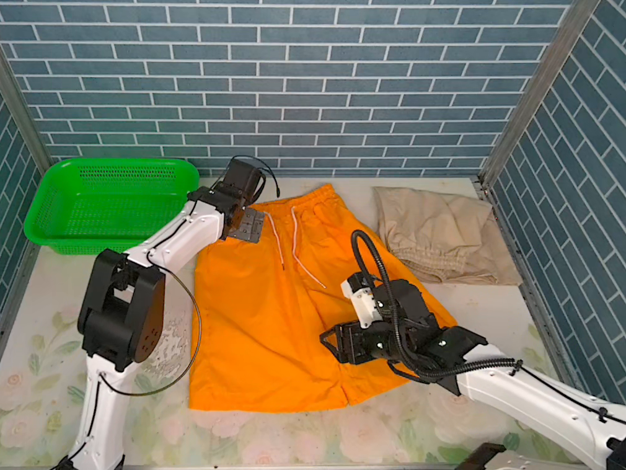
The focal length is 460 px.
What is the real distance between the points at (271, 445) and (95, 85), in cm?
85.8
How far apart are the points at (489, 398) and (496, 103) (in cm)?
79.4
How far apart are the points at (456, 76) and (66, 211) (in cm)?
99.6
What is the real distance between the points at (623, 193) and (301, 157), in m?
0.686
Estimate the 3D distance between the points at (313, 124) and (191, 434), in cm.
75.5
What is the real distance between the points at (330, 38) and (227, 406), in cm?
77.6
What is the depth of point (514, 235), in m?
1.180
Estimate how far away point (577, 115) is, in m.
0.948
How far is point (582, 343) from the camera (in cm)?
93.4
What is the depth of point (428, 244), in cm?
105.3
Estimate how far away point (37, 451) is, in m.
0.809
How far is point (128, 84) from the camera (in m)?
1.064
